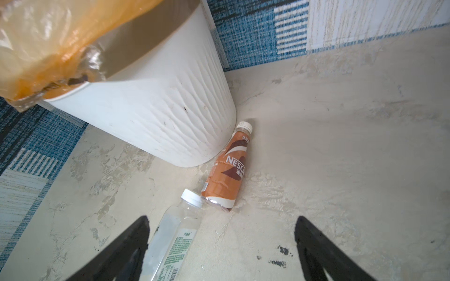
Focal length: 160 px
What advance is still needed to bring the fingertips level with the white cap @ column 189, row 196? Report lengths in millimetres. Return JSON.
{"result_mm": 139}

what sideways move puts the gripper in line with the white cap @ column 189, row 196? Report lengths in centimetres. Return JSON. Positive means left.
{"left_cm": 5.3}

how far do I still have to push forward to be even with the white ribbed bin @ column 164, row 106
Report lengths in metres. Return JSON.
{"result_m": 0.134}

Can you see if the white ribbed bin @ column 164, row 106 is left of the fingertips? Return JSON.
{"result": true}

